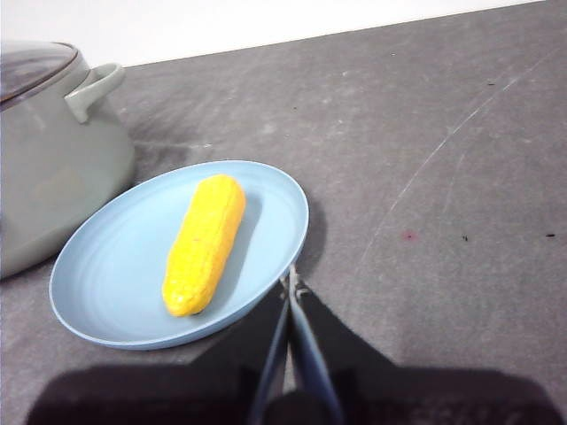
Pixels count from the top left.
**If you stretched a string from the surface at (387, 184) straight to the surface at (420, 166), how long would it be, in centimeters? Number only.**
3.6

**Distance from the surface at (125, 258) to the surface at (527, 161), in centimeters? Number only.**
33.2

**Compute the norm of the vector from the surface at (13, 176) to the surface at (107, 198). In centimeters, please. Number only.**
7.9

